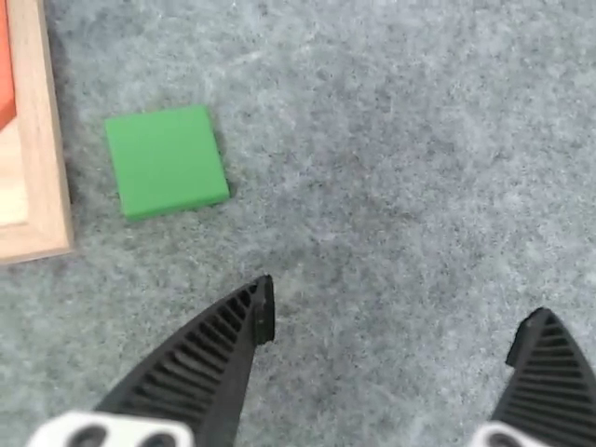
Input: distance camera the surface at (285, 222)
Give it in centimetres. Round it. Write numbers in words.
Output: Sixteen centimetres.
Input: How far is the surface at (379, 41) from where the picture was taken? Give it in centimetres. Round it. Write numbers in words.
Output: Nineteen centimetres.
Input: Is the surface at (581, 385) nearer the camera than the surface at (300, 87), or is it the reverse?
Output: The surface at (581, 385).
Input: Where along the depth axis is the surface at (458, 304), counting from the camera? Give it in centimetres. Round it. Write numbers in words.
Output: Seventeen centimetres.
Input: From where this photo was taken, how far away is the surface at (348, 29)? Give it in centimetres. Round it. Write numbers in words.
Output: Nineteen centimetres.
Input: Can you tell how far the surface at (22, 18) is from the camera? Give it in centimetres. Round it. Write numbers in words.
Output: Fourteen centimetres.
Input: From the surface at (458, 304), how far is the surface at (379, 41)? Give it in centimetres. Round it. Write numbers in words.
Output: Twelve centimetres.
